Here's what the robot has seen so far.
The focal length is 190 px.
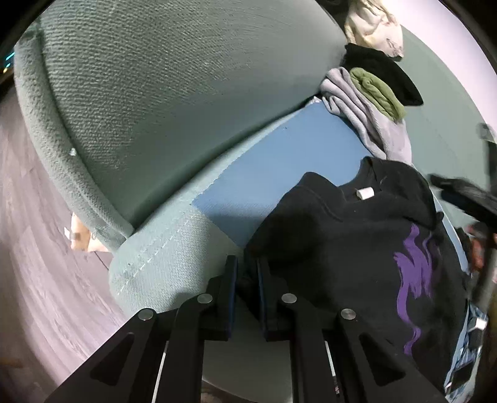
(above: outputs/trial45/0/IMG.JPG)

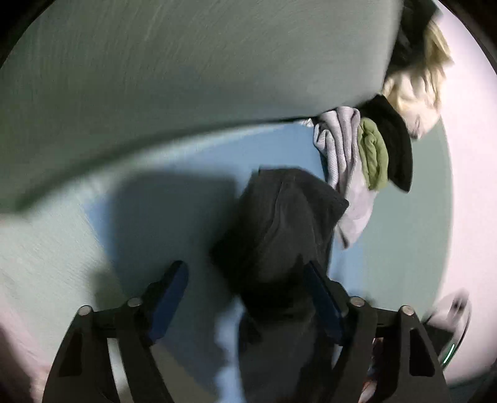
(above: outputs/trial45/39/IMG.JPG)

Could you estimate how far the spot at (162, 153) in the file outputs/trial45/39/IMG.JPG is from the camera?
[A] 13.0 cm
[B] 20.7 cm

A

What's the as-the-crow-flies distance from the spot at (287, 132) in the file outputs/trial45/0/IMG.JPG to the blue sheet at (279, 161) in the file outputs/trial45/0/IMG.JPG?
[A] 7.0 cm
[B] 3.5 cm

A

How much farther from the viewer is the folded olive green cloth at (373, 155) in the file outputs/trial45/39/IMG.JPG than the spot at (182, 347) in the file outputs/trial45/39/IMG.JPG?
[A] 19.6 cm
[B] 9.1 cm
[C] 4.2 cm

A

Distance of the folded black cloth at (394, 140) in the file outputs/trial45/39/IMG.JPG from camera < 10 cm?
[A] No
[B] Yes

A

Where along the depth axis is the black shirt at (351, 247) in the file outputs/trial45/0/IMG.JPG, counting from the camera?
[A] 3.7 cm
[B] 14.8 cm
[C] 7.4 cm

B

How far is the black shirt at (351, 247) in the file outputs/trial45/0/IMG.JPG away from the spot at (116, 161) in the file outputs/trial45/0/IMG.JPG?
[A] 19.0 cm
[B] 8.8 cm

A

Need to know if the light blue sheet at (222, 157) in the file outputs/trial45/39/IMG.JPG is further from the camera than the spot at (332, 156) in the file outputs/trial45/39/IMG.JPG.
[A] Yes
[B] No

B

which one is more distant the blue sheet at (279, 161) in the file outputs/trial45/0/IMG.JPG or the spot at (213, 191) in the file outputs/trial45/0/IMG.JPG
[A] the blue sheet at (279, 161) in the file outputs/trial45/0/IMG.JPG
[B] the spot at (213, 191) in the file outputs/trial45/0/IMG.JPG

A

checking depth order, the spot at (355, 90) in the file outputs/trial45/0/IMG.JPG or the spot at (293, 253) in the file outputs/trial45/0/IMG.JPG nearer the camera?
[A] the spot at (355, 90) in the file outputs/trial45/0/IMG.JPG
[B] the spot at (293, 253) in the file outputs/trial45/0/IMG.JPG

B

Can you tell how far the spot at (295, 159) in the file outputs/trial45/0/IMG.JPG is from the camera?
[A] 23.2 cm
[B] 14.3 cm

A

